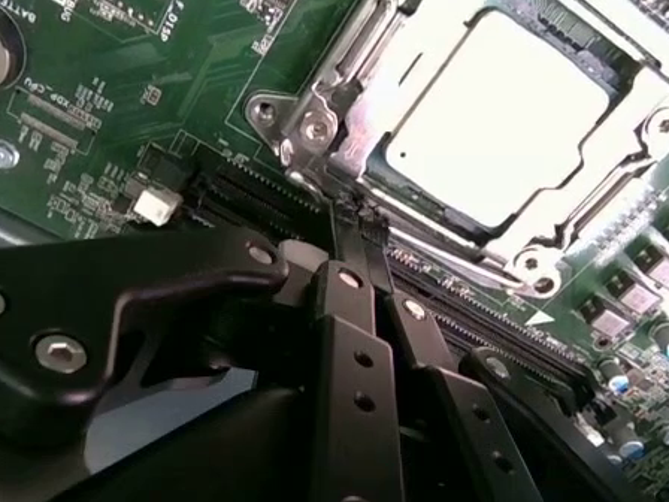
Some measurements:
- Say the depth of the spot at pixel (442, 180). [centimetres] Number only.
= 14.9
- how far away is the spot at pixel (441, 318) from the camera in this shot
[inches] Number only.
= 7.0
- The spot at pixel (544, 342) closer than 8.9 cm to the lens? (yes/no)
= No
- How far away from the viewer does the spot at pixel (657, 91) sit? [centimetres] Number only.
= 14.1
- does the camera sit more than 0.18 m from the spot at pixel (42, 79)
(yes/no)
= No
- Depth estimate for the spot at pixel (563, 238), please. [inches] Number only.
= 6.4
